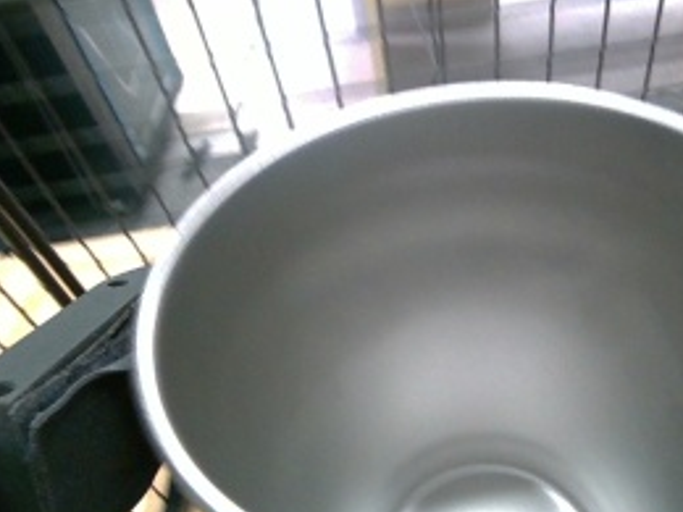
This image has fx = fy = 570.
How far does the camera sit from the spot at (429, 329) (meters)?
0.105 m
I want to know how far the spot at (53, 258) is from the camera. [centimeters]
16.4 cm
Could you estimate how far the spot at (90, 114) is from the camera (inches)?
44.9 in
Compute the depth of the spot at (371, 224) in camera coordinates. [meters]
0.098 m
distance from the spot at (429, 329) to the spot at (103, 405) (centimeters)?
5.7 cm
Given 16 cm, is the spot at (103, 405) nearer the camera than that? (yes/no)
yes
